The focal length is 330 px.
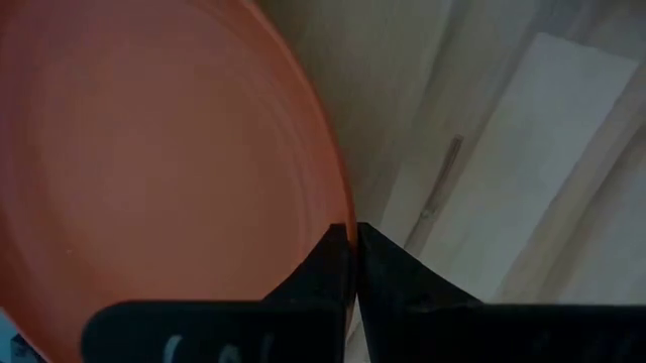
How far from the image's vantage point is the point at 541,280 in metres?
0.164

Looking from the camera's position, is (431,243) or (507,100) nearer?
(507,100)

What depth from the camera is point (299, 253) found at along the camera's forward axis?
13.1cm

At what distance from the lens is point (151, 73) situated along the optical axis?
0.132 metres

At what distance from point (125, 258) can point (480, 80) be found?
0.631 ft

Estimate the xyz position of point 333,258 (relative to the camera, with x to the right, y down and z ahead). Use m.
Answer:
(0.002, 0.018, 0.078)

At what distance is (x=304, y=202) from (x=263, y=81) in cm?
4.6

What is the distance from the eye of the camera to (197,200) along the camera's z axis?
0.146m

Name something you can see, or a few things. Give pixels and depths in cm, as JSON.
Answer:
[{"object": "orange plate", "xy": [151, 152], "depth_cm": 14.6}]

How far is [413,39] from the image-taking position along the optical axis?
5.78 inches

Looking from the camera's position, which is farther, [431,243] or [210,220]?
[431,243]

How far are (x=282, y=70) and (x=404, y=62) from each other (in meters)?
0.070

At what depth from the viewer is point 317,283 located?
6.6cm

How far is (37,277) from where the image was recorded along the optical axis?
0.547 feet

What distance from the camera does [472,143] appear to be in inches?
6.04

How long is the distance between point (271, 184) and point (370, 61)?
0.076m

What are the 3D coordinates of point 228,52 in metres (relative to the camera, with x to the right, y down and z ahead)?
(-0.034, -0.047, 0.116)

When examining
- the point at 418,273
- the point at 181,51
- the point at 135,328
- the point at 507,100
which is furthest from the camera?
the point at 507,100
